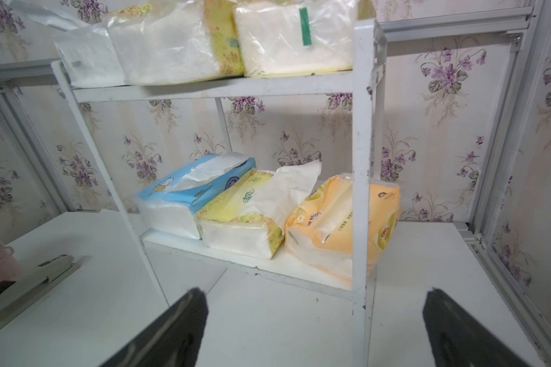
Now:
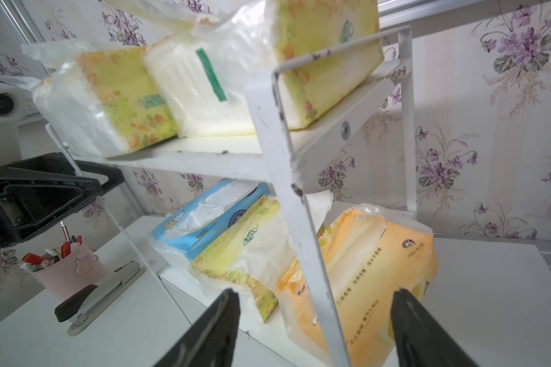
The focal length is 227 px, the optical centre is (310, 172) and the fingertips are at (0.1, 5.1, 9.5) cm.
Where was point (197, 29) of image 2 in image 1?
out of view
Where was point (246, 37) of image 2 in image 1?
[343, 5]
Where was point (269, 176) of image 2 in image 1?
[350, 85]
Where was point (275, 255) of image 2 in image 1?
[281, 202]
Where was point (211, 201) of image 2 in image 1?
[203, 168]
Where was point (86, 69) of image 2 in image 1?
[205, 4]
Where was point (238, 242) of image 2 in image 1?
[238, 200]
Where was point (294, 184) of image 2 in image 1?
[368, 87]
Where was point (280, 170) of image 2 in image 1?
[357, 81]
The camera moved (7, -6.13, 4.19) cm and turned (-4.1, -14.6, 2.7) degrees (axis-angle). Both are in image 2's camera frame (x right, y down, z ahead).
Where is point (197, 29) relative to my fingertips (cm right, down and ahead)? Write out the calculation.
Match in image 1: out of view, so can't triangulate
Depth by eye: about 9.3 cm
Right of the camera: about -4.7 cm
Down from the camera: about -5.5 cm
From the fingertips = (right, down, depth) - fingertips = (-4.7, -5.5, 9.3) - (0.1, 5.1, 9.5) = (-4.8, -10.6, -0.2) cm
Between the fingers? no
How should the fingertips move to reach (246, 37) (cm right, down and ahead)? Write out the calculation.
Match in image 1: (343, 5)
Lens distortion: small
Without the rotation = (343, 5) rotated by (4.1, 14.6, -2.7) degrees = (400, -38)
Shift in x = 400 - 246 = 154 px
Pixels from centre = 400 - 310 = 90 px
Depth = (focal length * move right - pixels from centre * move ahead) / shift = (227 * 7 - 90 * 4.19) / 154 = (1589 - 377.1) / 154 = 1211.9 / 154 = 7.9 cm
Right of the camera: about -2.2 cm
Down from the camera: about -4.4 cm
From the fingertips = (right, down, depth) - fingertips = (-2.2, -4.4, 7.9) - (0.1, 5.1, 9.5) = (-2.3, -9.5, -1.6) cm
Between the fingers? no
